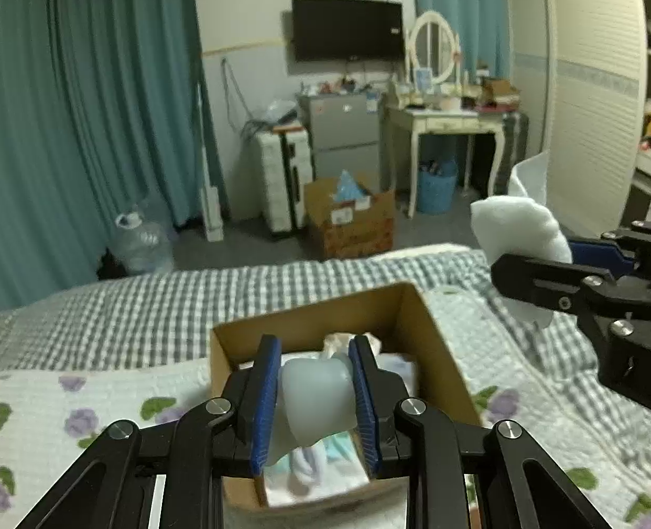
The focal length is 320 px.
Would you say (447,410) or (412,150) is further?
(412,150)

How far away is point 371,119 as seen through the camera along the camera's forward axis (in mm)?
1706

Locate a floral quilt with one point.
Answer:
(53, 435)

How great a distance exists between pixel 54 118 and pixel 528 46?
10.681ft

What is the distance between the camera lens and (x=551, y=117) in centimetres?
173.9

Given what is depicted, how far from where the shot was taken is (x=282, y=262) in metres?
1.77

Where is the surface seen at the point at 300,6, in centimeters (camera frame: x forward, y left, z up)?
(146.2, 12.8, 152.6)

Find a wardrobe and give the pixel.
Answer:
[593,95]

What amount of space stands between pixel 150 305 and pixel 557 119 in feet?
8.40

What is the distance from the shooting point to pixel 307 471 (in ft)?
0.86

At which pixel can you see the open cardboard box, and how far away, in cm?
[441, 368], 29.7 cm

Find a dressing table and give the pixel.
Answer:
(445, 116)

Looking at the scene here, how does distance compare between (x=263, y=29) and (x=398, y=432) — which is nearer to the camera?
(x=398, y=432)

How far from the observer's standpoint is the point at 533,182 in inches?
4.67

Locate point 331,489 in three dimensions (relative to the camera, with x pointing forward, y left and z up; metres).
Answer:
(0.259, -0.008, -0.219)

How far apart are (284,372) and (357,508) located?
278mm

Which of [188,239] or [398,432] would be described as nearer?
[398,432]

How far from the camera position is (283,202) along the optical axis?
5.869 ft

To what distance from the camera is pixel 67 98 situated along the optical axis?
4.345ft

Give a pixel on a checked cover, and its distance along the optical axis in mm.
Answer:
(131,309), 451 mm

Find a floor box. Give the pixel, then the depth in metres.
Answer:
(349, 220), 1.580 metres

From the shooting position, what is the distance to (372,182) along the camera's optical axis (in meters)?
1.91

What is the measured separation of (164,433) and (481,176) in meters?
2.58
